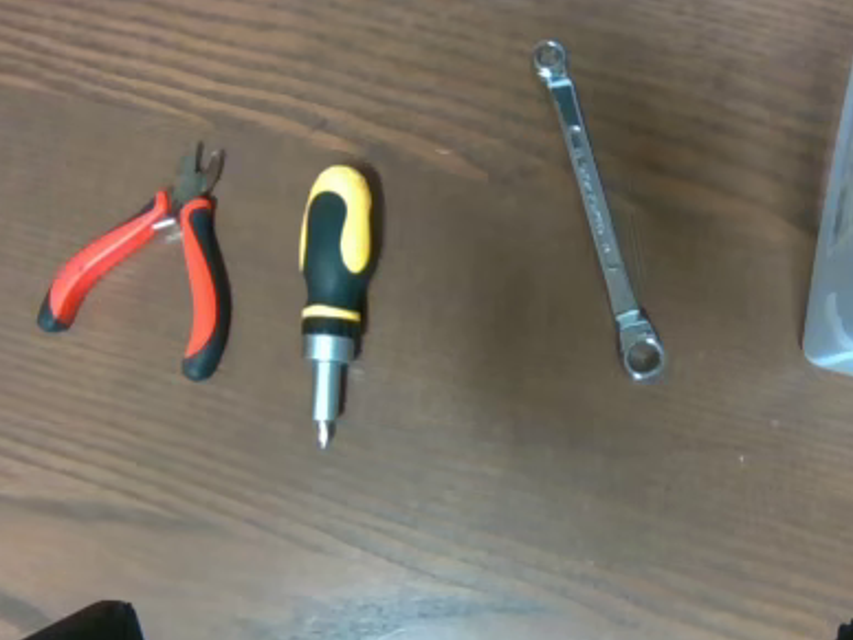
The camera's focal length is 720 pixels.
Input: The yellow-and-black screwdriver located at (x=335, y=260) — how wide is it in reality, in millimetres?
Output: 24 mm
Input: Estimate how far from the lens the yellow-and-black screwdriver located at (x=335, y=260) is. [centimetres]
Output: 30 cm
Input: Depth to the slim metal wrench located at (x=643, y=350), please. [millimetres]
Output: 316 mm
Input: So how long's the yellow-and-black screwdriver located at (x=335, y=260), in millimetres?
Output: 110 mm
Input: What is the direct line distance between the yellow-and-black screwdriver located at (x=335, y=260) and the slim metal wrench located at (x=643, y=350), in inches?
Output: 5 in
